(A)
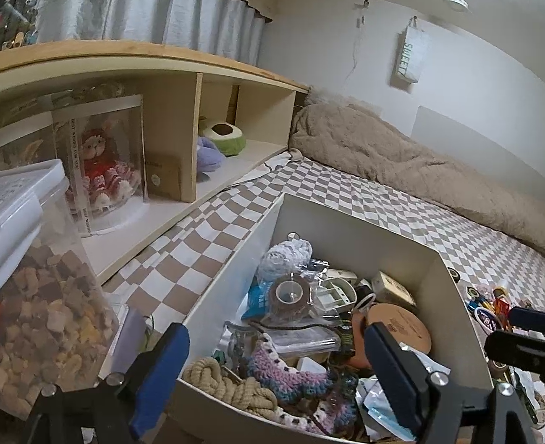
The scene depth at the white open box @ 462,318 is 22.1 cm.
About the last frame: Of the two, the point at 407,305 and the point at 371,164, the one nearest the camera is the point at 407,305.
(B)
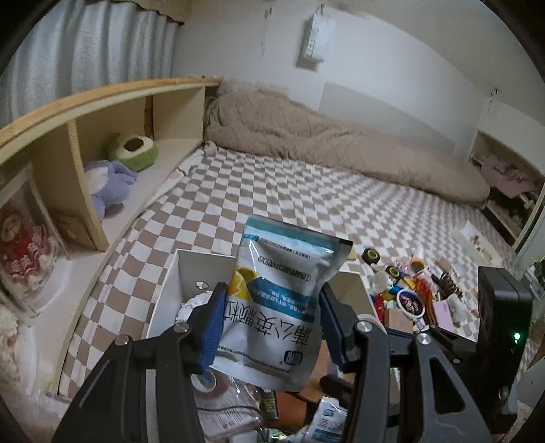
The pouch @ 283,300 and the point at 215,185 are 55.2 cm apart.
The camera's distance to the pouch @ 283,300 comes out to 10.7 cm.
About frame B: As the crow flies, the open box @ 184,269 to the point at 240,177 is 46.4 cm.
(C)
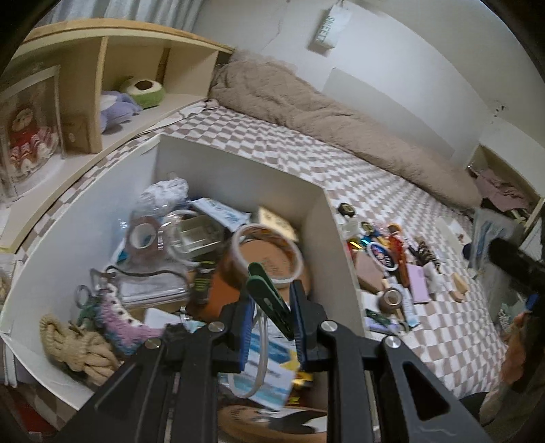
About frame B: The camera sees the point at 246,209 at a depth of 54.9 cm.
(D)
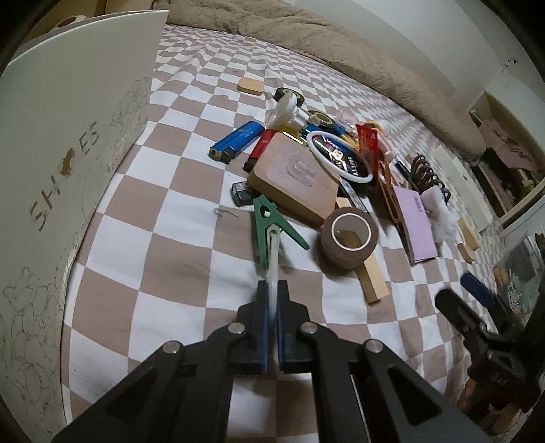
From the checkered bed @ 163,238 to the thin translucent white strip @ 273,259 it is 6.9 cm.
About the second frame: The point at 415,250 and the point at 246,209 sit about 51.2 cm from each other.
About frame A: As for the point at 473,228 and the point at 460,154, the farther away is the point at 460,154.
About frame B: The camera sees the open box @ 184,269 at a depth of 26.4 cm.
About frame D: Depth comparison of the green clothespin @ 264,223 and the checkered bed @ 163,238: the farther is the green clothespin.
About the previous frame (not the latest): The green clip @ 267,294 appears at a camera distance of 9.9 cm.
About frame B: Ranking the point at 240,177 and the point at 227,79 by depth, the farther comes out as the point at 227,79.
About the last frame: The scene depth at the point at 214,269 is 12.1 cm.
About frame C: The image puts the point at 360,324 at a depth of 15.0 cm.
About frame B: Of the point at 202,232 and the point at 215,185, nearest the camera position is the point at 202,232.
